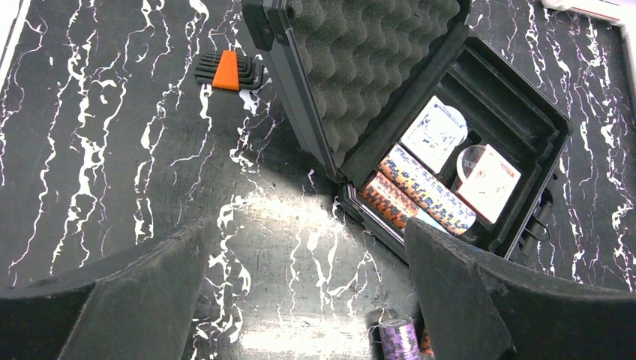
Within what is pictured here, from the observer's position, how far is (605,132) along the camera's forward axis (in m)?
0.554

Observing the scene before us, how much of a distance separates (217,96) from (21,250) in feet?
0.844

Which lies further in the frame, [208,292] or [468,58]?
[468,58]

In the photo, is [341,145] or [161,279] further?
[341,145]

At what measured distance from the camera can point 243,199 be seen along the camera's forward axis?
380mm

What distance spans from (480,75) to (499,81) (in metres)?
0.028

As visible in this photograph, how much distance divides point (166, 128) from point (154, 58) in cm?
9.1

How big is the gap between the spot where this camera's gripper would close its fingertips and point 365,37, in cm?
22.2

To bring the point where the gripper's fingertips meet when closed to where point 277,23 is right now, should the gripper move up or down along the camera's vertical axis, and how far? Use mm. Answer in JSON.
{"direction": "up", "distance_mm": 119}

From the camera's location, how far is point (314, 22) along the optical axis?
0.793 ft

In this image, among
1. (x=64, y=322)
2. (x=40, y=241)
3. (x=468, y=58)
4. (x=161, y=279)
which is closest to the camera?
(x=64, y=322)

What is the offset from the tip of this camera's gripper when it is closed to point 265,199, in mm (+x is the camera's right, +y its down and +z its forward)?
(-53, 2, 237)

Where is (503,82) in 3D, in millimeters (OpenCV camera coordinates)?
(281, -148, 471)

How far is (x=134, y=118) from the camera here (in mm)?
368

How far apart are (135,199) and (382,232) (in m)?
0.278

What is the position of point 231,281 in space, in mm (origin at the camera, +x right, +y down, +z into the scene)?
(-89, 109, 358)

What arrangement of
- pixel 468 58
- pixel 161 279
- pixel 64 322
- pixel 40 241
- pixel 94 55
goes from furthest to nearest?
1. pixel 468 58
2. pixel 94 55
3. pixel 40 241
4. pixel 161 279
5. pixel 64 322

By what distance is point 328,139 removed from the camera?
317 millimetres

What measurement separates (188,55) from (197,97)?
58 mm

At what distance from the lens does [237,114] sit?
15.72 inches

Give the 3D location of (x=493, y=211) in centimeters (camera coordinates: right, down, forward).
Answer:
(24.1, 3.8, 42.7)

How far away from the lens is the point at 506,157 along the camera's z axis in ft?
1.514

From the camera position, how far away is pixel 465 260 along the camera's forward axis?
9.1 centimetres

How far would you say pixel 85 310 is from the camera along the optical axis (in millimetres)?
66

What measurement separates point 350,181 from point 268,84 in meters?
0.171

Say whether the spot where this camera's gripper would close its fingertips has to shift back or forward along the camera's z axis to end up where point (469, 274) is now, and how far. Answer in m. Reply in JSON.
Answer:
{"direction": "back", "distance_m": 0.061}

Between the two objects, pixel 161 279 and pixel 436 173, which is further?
pixel 436 173
